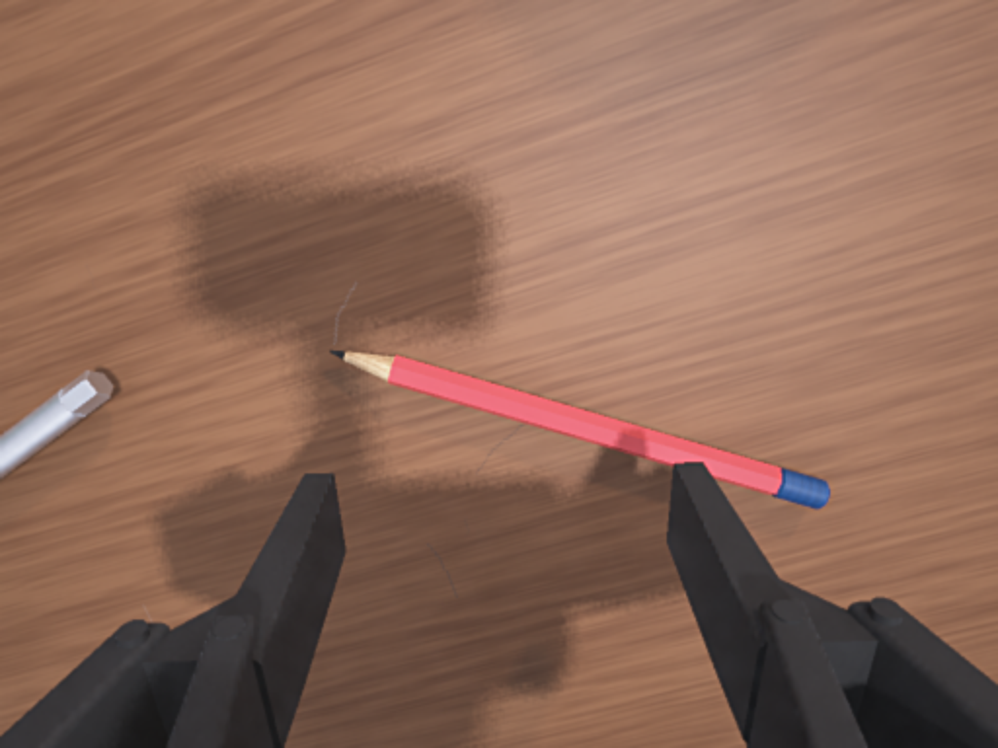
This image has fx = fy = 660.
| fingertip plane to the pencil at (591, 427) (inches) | 1.4 |
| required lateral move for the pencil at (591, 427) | right |
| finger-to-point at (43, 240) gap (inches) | 6.0 |
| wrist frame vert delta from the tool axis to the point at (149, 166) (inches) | up 2.7 |
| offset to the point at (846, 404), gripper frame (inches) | right 3.8, up 0.3, forward 1.5 |
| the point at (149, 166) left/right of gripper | left |
